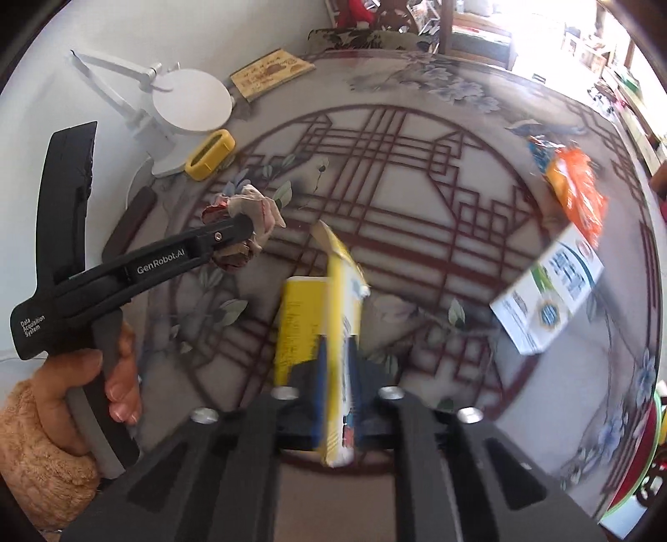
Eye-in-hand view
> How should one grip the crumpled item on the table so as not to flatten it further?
Gently, with light pressure from both sides.
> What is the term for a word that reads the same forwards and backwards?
A palindrome.
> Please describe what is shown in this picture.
A hand holds a black gripper device above a round table with a decorative lattice and floral pattern, on which lie several small boxes, an orange packet, a crumpled item, a yellow object and a white lamp.
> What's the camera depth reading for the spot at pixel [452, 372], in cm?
around 17.7 centimeters
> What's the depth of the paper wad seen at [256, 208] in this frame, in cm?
around 17.8 centimeters
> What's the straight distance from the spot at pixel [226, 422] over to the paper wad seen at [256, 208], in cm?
around 14.9 centimeters
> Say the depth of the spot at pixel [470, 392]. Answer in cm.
around 16.8 centimeters
